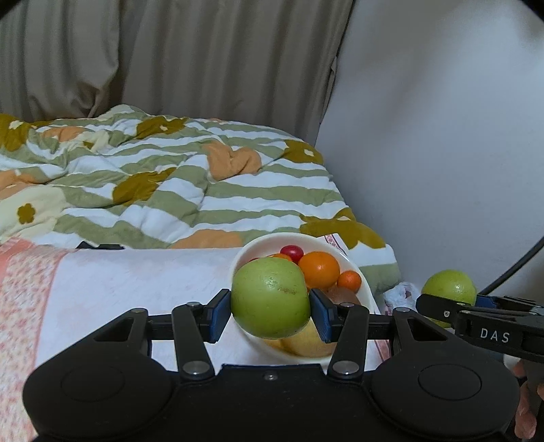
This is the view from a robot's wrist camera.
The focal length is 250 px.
Operator: Could you check if the green apple located at (270, 301) is closer to the camera than 20 centimetres?
A. Yes
B. No
Robot: A. Yes
Operator: is the camera less than 20 centimetres away from the white bowl located at (357, 269)
A. No
B. Yes
Robot: A. No
Operator: Which is farther from the spot the photo was taken from, the spot at pixel (457, 303) or the spot at pixel (68, 123)?
A. the spot at pixel (457, 303)
B. the spot at pixel (68, 123)
Robot: B. the spot at pixel (68, 123)
Operator: i need the depth for the spot at pixel (247, 114)
A. 184.1 centimetres
B. 129.9 centimetres
Robot: B. 129.9 centimetres
Operator: For the spot at pixel (197, 37) and the spot at pixel (430, 165), which is farther from the camera?
A. the spot at pixel (197, 37)
B. the spot at pixel (430, 165)
Robot: A. the spot at pixel (197, 37)
Operator: Is it the spot at pixel (191, 80) or the spot at pixel (482, 212) that's closer to the camera?
A. the spot at pixel (191, 80)
B. the spot at pixel (482, 212)
Robot: B. the spot at pixel (482, 212)
Operator: Measure the green apple located at (270, 301) to the spot at pixel (430, 165), straight line.
A. 254.1 centimetres
B. 78.5 centimetres
C. 43.6 centimetres
D. 141.2 centimetres
Robot: B. 78.5 centimetres
